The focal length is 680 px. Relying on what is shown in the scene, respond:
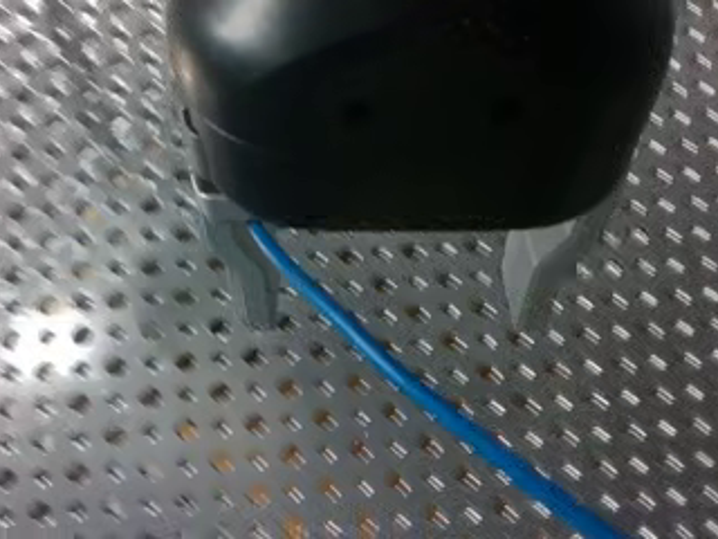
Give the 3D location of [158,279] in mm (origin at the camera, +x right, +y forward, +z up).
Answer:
(-86, 288, -4)

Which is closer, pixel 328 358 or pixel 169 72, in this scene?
pixel 328 358

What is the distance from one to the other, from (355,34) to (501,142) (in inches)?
0.92

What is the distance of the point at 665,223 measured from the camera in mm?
307

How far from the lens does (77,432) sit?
27.0cm

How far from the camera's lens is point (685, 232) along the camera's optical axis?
30.6cm

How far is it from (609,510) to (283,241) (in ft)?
0.568

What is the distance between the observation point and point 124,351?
10.98 inches

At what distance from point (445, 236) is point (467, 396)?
7.0 cm

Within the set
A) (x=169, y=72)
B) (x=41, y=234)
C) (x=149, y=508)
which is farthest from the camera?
(x=169, y=72)

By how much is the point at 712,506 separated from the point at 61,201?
300 millimetres

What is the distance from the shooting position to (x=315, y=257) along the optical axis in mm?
299

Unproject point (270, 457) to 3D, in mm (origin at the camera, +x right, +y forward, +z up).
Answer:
(-36, 271, -75)

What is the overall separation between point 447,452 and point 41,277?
7.26 inches

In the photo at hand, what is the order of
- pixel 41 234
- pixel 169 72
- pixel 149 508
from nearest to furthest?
pixel 149 508 → pixel 41 234 → pixel 169 72

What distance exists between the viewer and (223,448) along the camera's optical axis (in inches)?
10.67

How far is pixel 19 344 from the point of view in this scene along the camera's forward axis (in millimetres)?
277

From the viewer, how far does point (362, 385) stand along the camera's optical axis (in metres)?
0.280

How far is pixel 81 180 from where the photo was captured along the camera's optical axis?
300 mm

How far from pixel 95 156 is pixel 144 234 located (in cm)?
4.3

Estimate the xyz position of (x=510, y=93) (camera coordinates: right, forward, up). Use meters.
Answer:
(0.017, 0.078, 0.020)

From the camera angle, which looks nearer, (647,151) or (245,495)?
(245,495)

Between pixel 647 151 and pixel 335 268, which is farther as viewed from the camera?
pixel 647 151
